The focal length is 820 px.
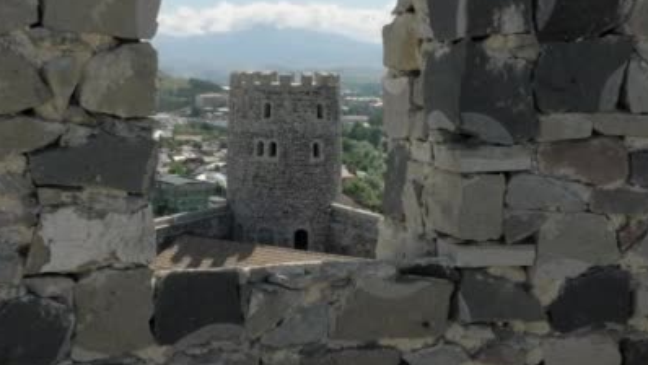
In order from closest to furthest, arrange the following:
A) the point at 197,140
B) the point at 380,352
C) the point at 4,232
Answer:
the point at 4,232 → the point at 380,352 → the point at 197,140

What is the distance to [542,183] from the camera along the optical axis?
3.12 meters

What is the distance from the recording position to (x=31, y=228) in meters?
2.67

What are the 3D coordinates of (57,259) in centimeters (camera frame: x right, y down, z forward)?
(-89, 26, 270)

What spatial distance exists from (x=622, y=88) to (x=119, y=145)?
188 centimetres

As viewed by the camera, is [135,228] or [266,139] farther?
[266,139]

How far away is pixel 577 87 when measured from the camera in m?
3.07

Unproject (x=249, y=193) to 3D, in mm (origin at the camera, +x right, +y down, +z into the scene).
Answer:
(-2708, 386, 29723)

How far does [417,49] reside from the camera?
343cm

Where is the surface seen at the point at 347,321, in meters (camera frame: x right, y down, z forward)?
(0.09, 0.52, 3.09)

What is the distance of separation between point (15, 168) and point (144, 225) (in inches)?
18.5

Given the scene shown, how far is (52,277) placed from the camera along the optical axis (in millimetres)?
2740

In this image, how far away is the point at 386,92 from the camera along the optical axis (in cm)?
375

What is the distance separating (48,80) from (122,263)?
665 millimetres

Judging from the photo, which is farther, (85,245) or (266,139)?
(266,139)

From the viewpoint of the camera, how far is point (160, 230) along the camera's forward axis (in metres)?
23.3

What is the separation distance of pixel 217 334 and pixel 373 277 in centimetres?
62

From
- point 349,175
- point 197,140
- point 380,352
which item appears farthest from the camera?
point 197,140

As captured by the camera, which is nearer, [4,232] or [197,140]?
[4,232]

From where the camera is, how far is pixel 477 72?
9.79 ft

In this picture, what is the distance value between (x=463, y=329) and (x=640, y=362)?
76 cm

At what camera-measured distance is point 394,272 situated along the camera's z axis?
3.11 metres

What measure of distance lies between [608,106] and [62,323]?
2139 millimetres
